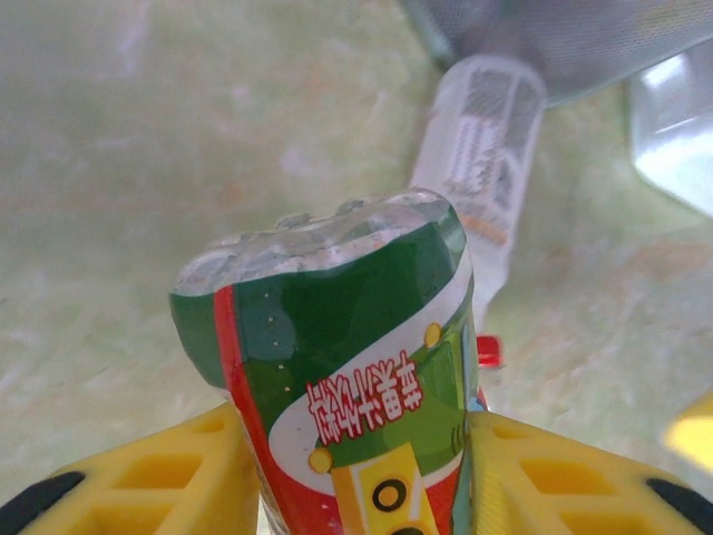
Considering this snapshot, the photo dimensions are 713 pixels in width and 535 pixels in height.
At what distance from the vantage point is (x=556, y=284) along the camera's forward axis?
354mm

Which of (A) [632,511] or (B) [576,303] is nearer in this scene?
(A) [632,511]

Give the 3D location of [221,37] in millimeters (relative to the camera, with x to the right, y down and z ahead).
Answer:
(-75, -127, 240)

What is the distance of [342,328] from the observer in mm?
64

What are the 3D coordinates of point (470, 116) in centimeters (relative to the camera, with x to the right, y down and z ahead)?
(6.6, -8.7, 25.1)

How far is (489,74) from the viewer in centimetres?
25.9

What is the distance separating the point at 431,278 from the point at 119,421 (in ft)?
0.593

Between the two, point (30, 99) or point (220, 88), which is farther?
point (220, 88)

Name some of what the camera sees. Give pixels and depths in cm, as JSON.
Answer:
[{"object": "label", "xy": [357, 368], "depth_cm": 6.5}]

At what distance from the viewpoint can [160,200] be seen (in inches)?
8.36

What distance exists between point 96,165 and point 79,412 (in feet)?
0.360

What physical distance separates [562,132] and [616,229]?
10.8cm

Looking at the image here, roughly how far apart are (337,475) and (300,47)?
0.851 feet

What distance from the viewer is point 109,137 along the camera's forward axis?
0.205 metres

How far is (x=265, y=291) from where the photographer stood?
63mm

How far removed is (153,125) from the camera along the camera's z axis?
0.706ft

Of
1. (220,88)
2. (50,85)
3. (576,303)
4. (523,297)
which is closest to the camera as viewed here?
(50,85)

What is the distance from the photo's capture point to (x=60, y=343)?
7.23 inches
